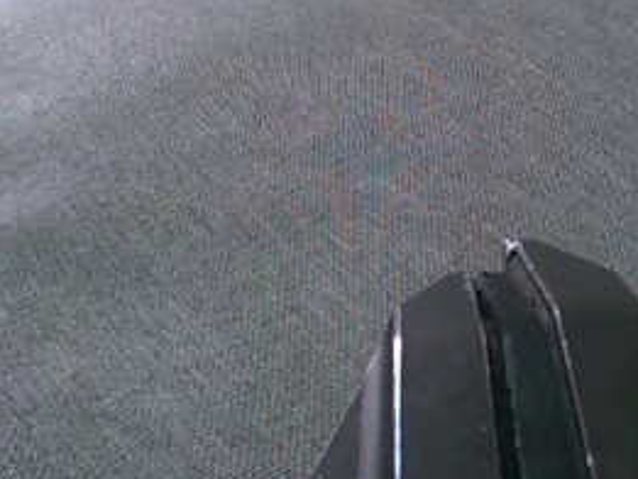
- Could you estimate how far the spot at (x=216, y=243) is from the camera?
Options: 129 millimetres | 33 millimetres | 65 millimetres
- 129 millimetres
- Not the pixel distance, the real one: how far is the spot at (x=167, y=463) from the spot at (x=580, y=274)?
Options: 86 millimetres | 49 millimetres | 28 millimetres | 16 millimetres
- 49 millimetres
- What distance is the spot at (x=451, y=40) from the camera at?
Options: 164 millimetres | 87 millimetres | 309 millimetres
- 164 millimetres
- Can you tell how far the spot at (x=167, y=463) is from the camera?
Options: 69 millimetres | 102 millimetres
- 102 millimetres
